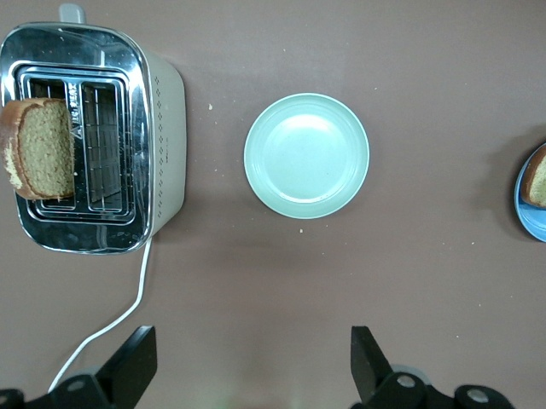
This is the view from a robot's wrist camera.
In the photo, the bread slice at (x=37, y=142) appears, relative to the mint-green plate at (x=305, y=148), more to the left.
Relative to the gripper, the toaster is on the left.
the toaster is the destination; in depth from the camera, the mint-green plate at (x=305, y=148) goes closer
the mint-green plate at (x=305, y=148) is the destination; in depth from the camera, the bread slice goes farther
